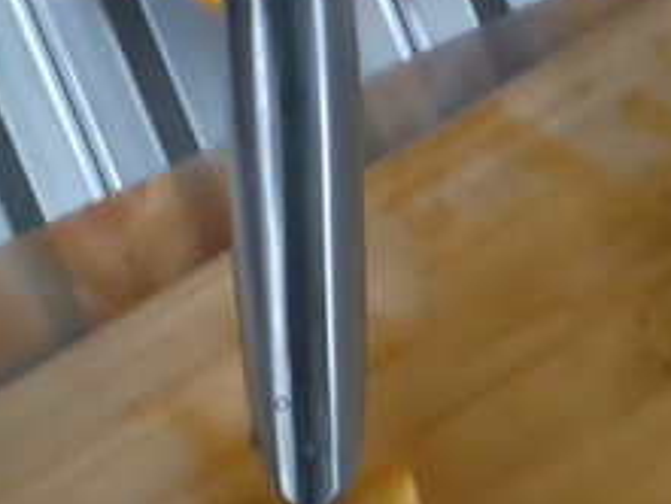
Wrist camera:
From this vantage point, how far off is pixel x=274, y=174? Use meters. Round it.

0.16

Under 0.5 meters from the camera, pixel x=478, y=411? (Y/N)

Y

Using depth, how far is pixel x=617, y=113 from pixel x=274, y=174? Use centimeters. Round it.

17

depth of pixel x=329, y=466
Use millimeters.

166

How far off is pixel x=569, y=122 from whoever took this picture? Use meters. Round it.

0.31

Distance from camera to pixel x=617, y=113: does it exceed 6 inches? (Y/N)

Y

